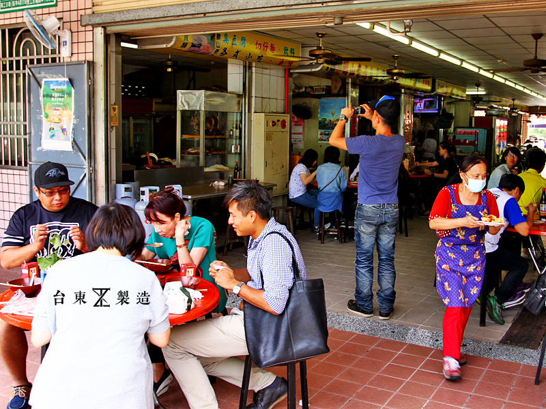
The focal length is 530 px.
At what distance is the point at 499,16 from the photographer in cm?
716

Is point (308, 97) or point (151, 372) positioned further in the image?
point (308, 97)

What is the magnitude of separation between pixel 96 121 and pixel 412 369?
13.3 feet

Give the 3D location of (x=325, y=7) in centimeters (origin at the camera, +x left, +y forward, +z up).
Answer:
(-42, 420, 157)

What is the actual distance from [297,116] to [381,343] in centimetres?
867

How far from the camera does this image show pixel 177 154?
849 centimetres

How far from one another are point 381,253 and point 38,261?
114 inches

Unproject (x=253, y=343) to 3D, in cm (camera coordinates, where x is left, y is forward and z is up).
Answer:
(10, 278, -74)

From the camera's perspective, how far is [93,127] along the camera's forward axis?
5727 mm

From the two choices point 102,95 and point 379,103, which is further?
point 102,95

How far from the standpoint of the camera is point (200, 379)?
304 centimetres

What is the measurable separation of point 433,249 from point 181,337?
572 centimetres

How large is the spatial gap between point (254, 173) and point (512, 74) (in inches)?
377

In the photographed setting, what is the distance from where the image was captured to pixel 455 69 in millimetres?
13180

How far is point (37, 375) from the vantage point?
222 centimetres

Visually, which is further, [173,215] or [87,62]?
[87,62]

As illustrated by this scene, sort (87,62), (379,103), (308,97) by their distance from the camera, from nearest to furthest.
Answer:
(379,103), (87,62), (308,97)

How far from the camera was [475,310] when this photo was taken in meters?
5.19

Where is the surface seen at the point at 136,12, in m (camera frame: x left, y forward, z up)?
(1.32, 5.09, 1.86)

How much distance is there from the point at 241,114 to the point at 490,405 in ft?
20.6

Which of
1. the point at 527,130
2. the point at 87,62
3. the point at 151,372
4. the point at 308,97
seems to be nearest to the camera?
the point at 151,372

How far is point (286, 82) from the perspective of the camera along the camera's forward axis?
368 inches

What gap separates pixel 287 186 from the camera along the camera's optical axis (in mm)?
9445
